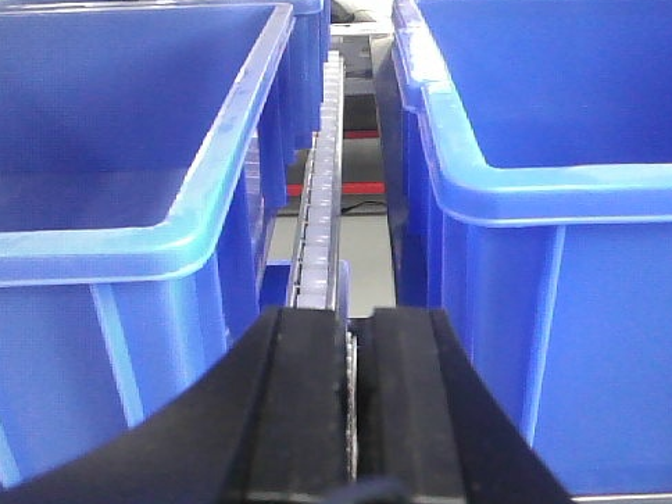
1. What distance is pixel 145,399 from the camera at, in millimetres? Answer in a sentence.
Its depth is about 285 millimetres.
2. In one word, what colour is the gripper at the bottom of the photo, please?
Black
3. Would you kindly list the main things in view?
Plastic bins, a gripper, a metal track
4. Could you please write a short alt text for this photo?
A black gripper points into the gap between rows of plastic bins.
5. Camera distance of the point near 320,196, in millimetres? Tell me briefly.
Depth: 665 millimetres.
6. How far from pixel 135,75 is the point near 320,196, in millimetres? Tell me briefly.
Approximately 210 millimetres.
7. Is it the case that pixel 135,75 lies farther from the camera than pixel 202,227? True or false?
true
